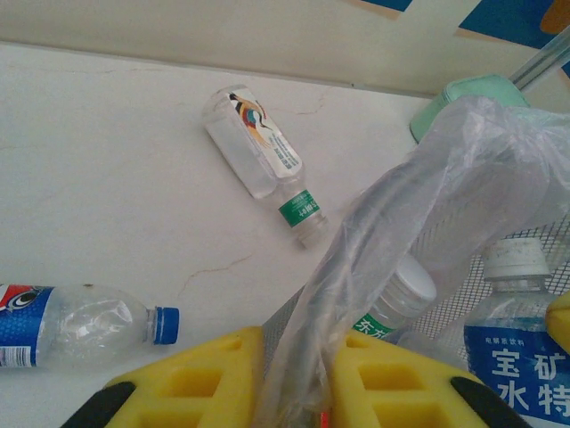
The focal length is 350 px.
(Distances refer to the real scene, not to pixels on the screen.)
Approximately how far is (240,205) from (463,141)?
0.313m

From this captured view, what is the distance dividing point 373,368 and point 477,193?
12.1cm

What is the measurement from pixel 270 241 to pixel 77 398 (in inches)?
9.00

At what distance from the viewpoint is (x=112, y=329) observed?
26.7cm

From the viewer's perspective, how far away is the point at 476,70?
70.9cm

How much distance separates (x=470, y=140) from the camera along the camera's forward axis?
124mm

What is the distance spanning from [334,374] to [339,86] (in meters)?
0.619

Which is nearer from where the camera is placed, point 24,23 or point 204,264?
point 204,264

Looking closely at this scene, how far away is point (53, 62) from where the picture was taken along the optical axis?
400mm

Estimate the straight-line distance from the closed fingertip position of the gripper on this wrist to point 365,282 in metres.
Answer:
0.027

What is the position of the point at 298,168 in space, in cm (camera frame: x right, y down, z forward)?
(1.5, -5.1, 40.2)

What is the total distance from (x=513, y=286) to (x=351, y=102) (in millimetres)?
467

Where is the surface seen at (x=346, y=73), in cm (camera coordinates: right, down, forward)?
(10.7, -24.7, 61.6)

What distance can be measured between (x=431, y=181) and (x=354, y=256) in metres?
0.037

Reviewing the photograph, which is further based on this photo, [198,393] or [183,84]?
[183,84]

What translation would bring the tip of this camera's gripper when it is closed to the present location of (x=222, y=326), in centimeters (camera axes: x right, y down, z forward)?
(-6.3, 7.6, 24.8)

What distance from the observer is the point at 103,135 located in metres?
0.384

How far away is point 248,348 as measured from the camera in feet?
0.253

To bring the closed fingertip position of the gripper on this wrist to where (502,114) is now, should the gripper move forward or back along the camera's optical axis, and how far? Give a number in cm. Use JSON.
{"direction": "forward", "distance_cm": 4.0}

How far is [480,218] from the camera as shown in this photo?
175 mm

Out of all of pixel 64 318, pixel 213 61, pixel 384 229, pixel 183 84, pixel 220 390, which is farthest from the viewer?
pixel 213 61

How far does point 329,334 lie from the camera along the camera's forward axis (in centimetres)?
7.5

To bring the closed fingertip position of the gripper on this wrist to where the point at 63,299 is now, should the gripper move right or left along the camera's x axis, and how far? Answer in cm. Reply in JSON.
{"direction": "left", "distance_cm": 16.7}

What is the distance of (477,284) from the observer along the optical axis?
191 mm

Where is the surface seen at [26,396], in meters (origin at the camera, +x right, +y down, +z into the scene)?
(-0.196, 0.138, 0.262)

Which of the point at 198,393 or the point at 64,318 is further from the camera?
the point at 64,318

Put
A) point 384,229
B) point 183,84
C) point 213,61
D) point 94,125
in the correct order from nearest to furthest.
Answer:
1. point 384,229
2. point 94,125
3. point 183,84
4. point 213,61
